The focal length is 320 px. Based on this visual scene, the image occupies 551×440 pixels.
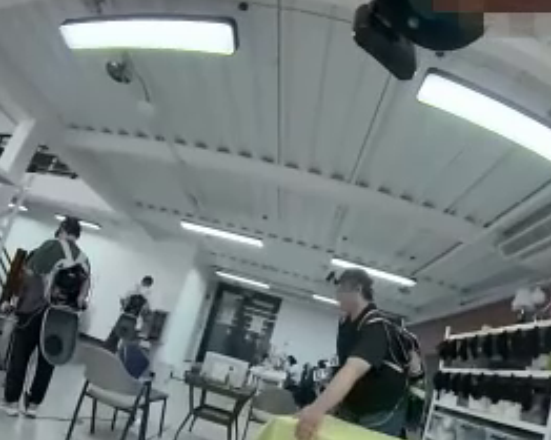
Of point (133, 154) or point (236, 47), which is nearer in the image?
point (236, 47)

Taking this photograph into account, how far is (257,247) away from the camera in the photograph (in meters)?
4.626

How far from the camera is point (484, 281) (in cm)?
382.9

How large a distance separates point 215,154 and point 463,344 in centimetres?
347.2

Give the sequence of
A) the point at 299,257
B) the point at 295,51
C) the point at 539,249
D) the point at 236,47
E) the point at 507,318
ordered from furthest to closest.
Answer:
the point at 299,257 > the point at 507,318 > the point at 539,249 > the point at 295,51 > the point at 236,47

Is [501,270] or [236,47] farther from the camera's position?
[501,270]

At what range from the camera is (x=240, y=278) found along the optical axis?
15.530 feet

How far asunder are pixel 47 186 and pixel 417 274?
593.9cm

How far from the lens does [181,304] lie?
14.526ft

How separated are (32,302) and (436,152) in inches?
136.88

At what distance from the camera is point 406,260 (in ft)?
14.101

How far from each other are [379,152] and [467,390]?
2580 millimetres

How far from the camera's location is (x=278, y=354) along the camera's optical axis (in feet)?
14.249

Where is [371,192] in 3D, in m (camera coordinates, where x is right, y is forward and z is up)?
(0.973, 3.255, 0.304)

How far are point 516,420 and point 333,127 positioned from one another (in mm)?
2857

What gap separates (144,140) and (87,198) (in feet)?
6.440

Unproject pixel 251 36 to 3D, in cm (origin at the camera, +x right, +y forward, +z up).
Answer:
(-16.3, 206.7, 120.5)

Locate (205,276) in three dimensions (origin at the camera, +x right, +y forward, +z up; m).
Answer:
(-1.059, 4.662, -0.819)

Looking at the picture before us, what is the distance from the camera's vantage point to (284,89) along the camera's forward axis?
2.420 metres

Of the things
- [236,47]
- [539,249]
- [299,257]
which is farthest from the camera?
[299,257]

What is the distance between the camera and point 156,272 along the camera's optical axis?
4495 mm

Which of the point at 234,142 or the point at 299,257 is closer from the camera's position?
the point at 234,142

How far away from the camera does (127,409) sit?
1.851 m
